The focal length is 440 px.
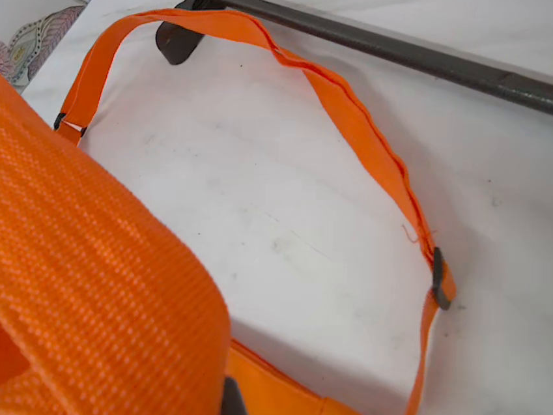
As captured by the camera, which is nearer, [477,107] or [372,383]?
[372,383]

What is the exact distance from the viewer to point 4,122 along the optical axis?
99mm

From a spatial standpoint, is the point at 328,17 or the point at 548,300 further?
the point at 328,17

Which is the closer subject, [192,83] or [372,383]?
[372,383]

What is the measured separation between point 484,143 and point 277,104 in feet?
0.42

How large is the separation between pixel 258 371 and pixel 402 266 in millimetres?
89

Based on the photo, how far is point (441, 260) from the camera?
22.4cm

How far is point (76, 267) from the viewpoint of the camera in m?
0.08

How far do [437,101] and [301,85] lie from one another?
8.9cm

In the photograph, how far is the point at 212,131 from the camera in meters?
0.33

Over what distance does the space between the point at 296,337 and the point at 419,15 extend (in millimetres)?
203

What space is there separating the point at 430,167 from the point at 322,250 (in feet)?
0.24

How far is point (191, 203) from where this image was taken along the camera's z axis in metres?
0.31

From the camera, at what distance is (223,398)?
0.287 feet

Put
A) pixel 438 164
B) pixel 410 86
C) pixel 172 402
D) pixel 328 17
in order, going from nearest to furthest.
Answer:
pixel 172 402 → pixel 438 164 → pixel 410 86 → pixel 328 17

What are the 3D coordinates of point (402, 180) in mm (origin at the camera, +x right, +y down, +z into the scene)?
(62, -15, 239)

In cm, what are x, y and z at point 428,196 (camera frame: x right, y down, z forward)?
(7.7, -0.7, 24.8)

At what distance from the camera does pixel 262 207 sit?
285 millimetres

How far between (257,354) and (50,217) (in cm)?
18.6

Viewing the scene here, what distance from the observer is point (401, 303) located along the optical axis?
23.5cm

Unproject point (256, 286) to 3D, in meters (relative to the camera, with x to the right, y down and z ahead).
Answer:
(-0.014, 0.042, 0.268)

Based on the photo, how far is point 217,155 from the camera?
31.7cm

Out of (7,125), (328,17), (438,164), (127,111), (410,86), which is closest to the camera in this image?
(7,125)
